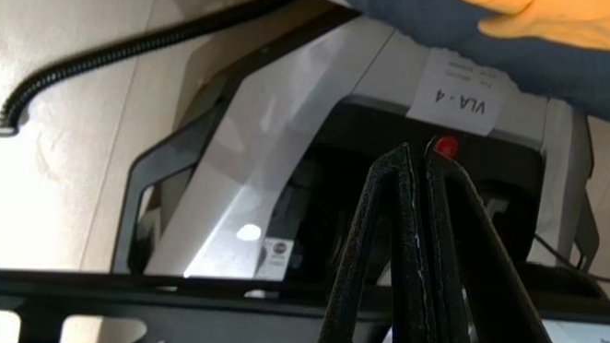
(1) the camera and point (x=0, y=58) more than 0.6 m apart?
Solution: yep
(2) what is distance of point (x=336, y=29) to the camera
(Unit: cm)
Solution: 61.8
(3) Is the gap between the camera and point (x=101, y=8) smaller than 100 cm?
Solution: yep
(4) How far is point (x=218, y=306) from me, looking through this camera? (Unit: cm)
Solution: 29.5
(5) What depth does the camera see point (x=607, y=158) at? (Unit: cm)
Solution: 104.9
